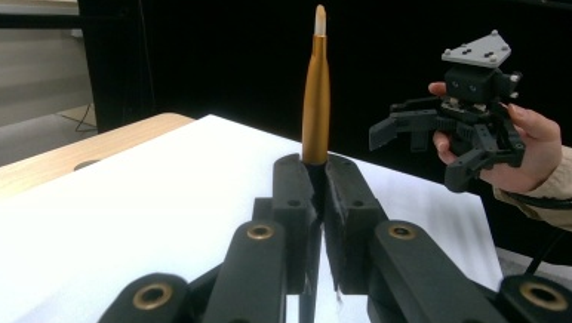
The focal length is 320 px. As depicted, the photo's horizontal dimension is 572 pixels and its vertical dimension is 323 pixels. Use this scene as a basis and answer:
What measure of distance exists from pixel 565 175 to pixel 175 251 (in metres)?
0.41

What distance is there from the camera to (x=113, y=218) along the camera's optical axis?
0.33m

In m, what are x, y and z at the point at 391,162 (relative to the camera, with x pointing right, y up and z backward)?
(0.372, -0.003, -1.132)

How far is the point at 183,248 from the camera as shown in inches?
12.08

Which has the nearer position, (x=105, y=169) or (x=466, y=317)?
(x=466, y=317)

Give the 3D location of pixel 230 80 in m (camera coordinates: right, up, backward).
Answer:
(-0.229, 0.333, -1.320)

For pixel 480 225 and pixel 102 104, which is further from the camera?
pixel 102 104

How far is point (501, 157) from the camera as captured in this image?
0.28 meters

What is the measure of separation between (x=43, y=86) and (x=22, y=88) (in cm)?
9.0

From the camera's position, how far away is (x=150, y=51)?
1343mm

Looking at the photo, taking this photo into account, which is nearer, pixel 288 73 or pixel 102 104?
pixel 288 73

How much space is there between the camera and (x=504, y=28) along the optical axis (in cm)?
90.9

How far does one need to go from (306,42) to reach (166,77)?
0.70 meters

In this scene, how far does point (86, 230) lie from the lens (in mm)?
305

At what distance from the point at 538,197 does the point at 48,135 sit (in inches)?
81.69

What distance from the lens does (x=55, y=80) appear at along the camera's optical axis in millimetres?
1498

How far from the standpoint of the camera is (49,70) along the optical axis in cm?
145.8

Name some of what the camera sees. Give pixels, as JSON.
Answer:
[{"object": "brush", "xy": [316, 88]}]
